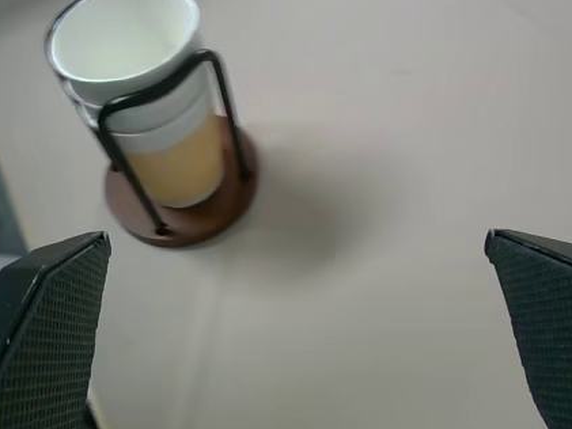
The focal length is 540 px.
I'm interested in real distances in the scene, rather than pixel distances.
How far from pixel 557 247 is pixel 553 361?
1.8cm

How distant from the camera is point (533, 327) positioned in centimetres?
9.2

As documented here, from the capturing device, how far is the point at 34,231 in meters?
0.35

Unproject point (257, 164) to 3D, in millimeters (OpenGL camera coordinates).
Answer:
(-19, 33, -361)

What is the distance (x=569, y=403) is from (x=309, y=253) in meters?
0.25

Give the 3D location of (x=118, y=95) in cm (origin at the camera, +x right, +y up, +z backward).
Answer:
(-7.4, 5.3, -23.0)

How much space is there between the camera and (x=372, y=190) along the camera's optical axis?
34.5 cm

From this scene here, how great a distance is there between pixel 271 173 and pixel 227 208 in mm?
41

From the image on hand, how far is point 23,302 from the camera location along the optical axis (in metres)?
0.07

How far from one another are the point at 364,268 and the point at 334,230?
0.100ft

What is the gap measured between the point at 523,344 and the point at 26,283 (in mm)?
81

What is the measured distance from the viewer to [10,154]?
1.267ft

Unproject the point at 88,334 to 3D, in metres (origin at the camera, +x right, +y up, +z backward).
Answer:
(-0.033, -0.020, -0.087)

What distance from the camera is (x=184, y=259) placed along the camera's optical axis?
33.0cm

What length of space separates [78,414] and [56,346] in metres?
0.01

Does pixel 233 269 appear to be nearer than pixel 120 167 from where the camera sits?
No

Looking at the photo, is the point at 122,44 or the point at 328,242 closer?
the point at 122,44

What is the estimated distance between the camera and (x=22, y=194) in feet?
1.20

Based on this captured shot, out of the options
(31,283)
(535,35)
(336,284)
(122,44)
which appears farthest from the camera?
(535,35)

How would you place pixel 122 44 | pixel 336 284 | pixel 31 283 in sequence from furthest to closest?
pixel 336 284 → pixel 122 44 → pixel 31 283

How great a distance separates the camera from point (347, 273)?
1.045 feet

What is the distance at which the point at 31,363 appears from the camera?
65 mm

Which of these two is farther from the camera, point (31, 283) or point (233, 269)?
point (233, 269)
